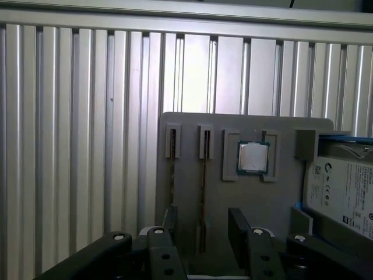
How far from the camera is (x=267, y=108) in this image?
0.27 meters

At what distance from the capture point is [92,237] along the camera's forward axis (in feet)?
0.89

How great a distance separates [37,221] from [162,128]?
7.32 inches

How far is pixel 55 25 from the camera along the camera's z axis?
25.6cm

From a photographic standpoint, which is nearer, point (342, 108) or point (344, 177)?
point (344, 177)

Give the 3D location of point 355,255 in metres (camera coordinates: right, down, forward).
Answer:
(0.143, 0.096, 0.193)

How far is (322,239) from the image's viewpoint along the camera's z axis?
0.765 ft

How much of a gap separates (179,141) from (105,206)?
0.396 ft

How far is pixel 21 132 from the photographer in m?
0.26

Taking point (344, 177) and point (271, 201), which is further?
point (271, 201)

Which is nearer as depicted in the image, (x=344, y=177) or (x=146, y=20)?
(x=344, y=177)

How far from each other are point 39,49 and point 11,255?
242 mm

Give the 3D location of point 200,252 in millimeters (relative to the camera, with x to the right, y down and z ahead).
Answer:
(15, 121, 253)

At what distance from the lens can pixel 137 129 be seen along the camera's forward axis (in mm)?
268

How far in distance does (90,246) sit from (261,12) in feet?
0.94

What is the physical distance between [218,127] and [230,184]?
68mm

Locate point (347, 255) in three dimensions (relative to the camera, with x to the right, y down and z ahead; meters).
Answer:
(0.065, 0.046, 0.092)

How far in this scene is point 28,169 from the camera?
0.27 meters

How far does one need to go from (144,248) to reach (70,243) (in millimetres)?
218

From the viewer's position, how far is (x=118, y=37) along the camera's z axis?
26.1cm

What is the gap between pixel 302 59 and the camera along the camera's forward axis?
0.27m
